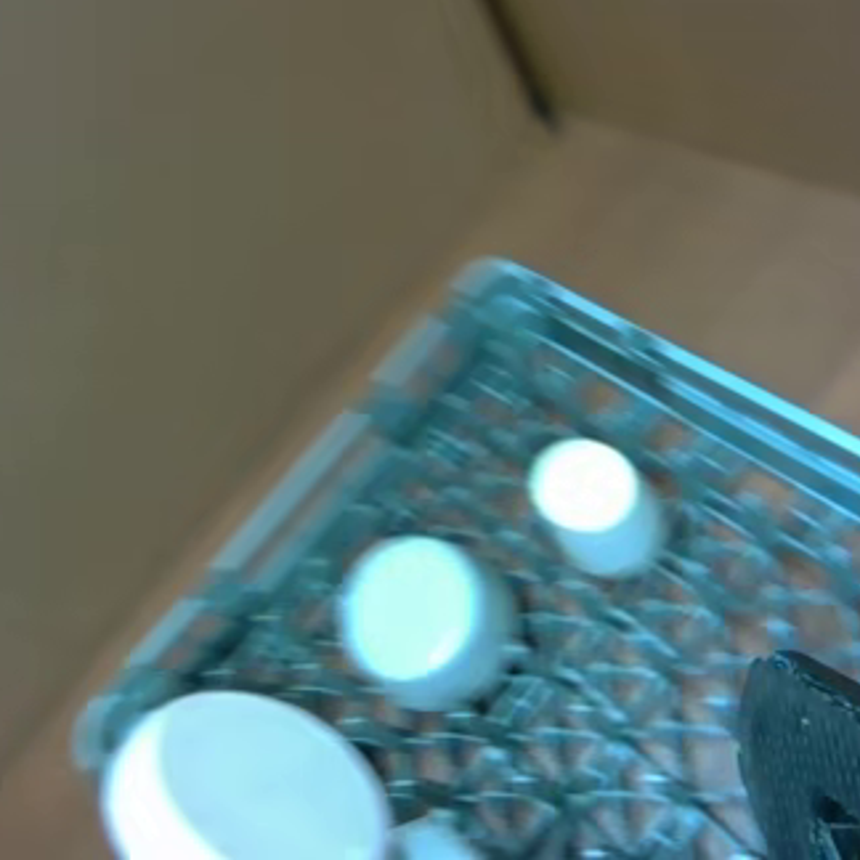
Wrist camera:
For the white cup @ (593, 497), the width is 6.1 centimeters.
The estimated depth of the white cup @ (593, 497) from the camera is 52.1 centimeters.
